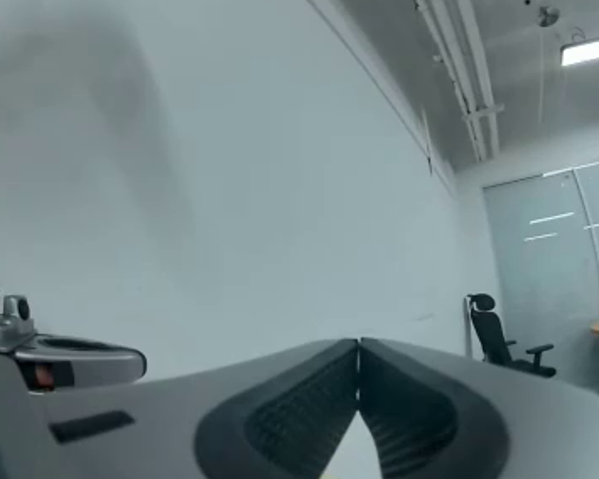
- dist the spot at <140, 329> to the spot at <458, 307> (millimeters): 1885
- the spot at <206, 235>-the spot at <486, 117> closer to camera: spot at <206, 235>
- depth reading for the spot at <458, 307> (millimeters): 1594
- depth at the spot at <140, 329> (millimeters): 320
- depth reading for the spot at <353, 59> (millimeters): 932
